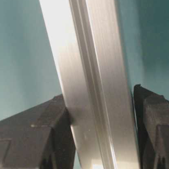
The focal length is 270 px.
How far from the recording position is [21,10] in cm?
23.4

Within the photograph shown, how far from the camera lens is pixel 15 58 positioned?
0.25 meters

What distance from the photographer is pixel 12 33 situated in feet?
0.80

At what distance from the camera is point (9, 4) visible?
0.23 m

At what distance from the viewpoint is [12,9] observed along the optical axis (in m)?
0.23

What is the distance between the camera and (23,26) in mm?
239

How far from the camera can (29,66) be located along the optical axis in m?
0.25

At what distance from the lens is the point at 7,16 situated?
23.8 cm
